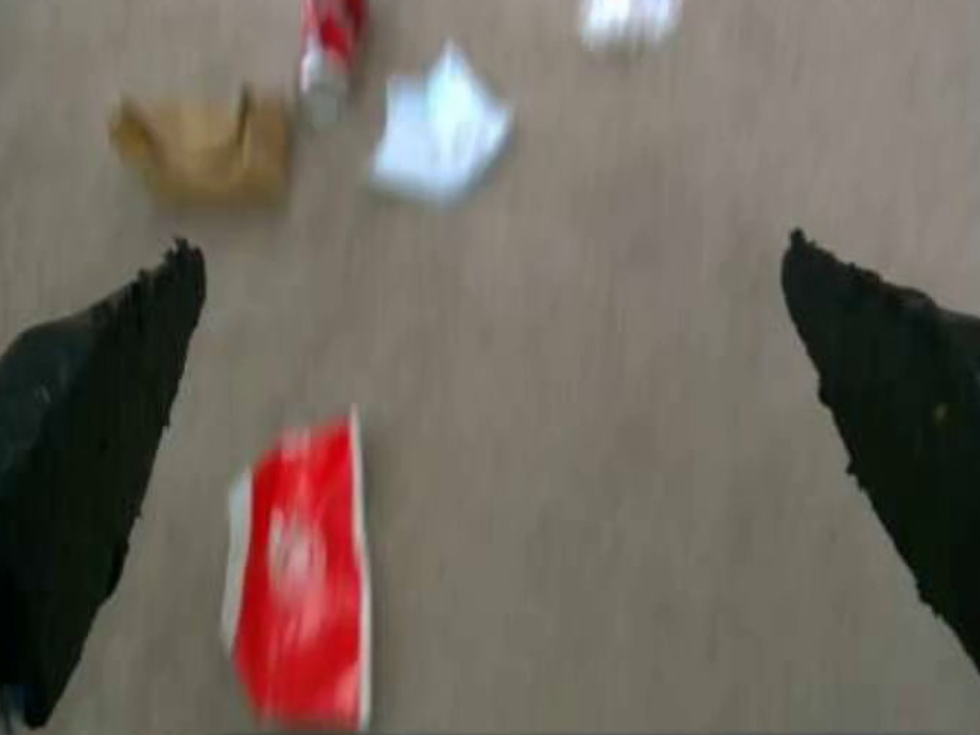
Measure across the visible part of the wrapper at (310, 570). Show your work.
Actual size ≈ 9.5 cm
Edge pixels: (228, 573), (367, 569)
Size in pixels = √((367 - 228)² + (573 - 569)²) = 139 px
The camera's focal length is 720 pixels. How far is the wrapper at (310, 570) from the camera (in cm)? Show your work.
Depth = focal length · actual size / size in pixels = 720 · 9.5 / 139 = 49.2 cm
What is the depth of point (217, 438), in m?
0.590
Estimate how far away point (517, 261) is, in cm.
59.0
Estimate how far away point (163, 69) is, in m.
0.798
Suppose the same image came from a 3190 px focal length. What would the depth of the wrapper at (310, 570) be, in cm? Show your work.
Depth = focal length · actual size / size in pixels = 3190 · 9.5 / 139 = 218.0 cm
